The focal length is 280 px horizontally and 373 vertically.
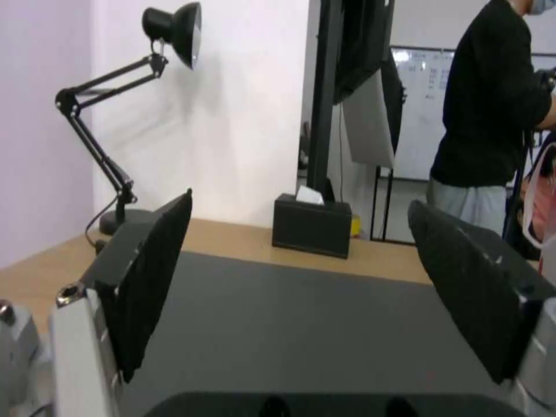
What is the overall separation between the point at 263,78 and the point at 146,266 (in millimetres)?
799

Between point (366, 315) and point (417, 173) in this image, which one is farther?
point (417, 173)

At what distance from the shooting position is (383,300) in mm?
518

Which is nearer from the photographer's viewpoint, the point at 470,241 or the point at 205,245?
the point at 470,241

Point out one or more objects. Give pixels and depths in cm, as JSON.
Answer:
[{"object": "black tissue box", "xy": [313, 233], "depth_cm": 69.5}]

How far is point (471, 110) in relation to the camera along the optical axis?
4.046 ft

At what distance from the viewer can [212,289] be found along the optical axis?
1.621 feet

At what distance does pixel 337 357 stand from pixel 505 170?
125.0cm

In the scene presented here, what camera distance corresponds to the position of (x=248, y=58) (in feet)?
2.700

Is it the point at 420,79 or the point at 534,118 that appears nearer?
the point at 534,118

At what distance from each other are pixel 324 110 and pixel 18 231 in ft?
2.991

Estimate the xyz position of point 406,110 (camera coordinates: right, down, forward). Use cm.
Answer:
(118.9, -70.9, 258.0)

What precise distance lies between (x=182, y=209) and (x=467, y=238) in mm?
107

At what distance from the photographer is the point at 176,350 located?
35.5 centimetres

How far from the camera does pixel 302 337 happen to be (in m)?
0.401

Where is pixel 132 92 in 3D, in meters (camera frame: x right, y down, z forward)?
(-0.444, -0.277, 0.856)

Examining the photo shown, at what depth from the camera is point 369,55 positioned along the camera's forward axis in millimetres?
805

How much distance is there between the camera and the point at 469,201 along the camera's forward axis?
1.248 m
